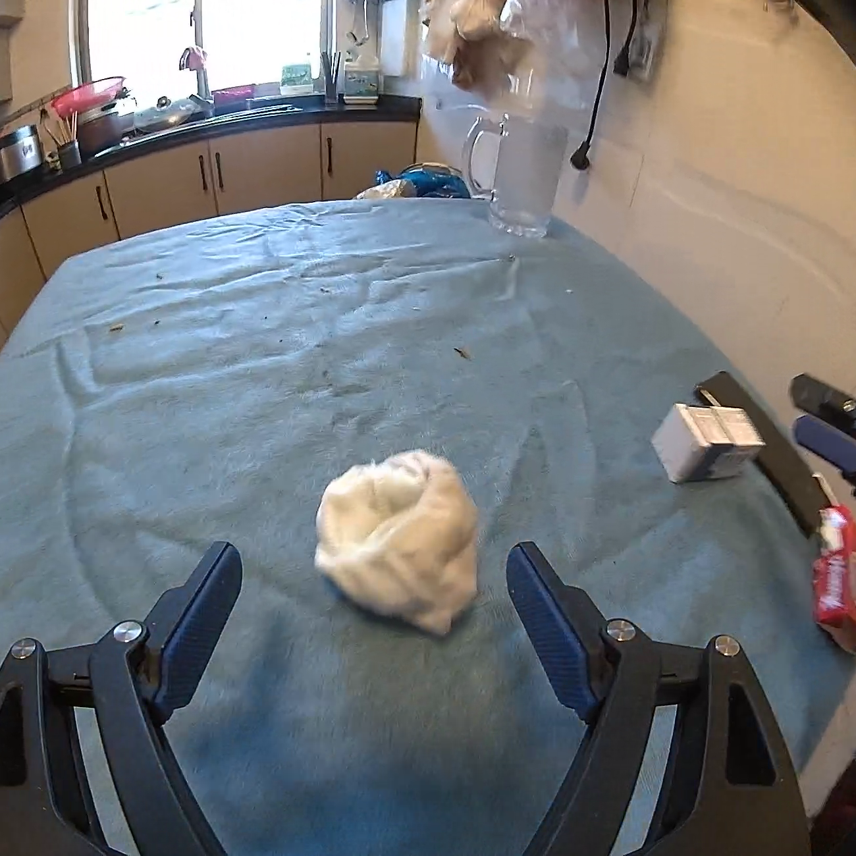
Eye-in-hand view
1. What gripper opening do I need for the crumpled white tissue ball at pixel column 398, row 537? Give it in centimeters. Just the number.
5.7
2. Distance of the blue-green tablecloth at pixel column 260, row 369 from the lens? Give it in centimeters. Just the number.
23.8
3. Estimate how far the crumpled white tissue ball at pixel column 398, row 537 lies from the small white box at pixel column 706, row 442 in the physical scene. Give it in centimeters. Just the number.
18.7
